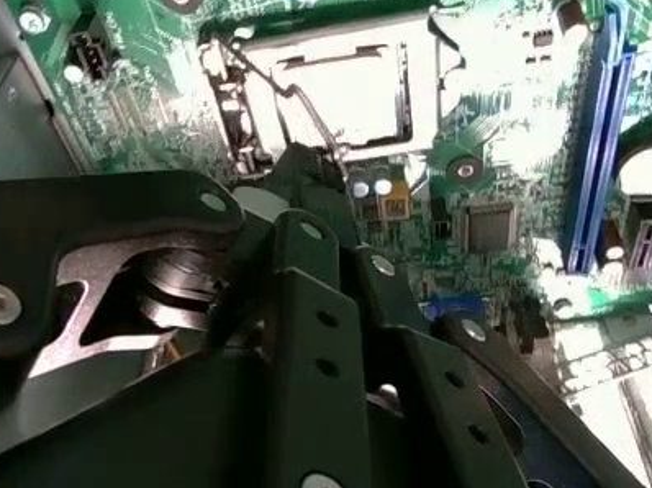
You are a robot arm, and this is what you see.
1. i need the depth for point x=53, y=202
around 9.2 centimeters
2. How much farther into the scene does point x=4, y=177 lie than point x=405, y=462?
around 9.2 centimeters
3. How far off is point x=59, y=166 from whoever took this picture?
around 21.3 centimeters
